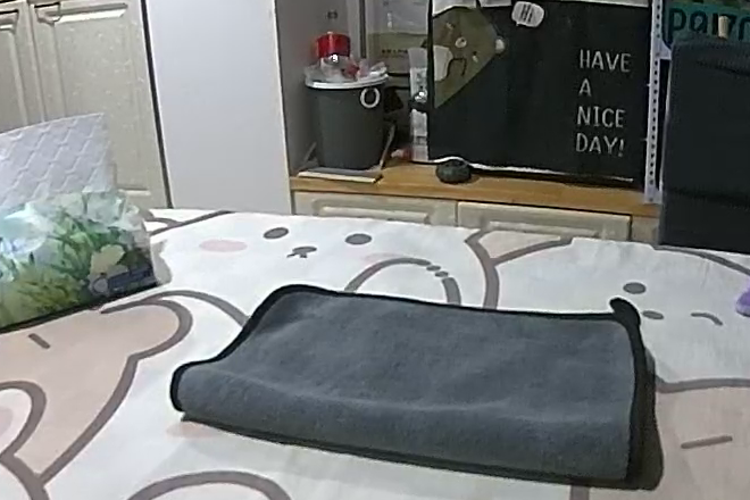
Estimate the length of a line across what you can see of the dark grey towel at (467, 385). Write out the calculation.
Physical size ≈ 31.3 cm
Edge pixels: (177, 372), (651, 394)
Size in the image = √((651 - 177)² + (394 - 372)²) = 475 px
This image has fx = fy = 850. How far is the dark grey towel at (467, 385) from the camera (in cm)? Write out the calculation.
Distance = focal length × physical size / size in the image = 850 × 31.3 / 475 = 56.0 cm
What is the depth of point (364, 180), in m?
2.433
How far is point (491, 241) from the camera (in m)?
0.785
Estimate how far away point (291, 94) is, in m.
2.385
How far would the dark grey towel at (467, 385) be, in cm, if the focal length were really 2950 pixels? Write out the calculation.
Distance = focal length × physical size / size in the image = 2950 × 31.3 / 475 = 194.4 cm
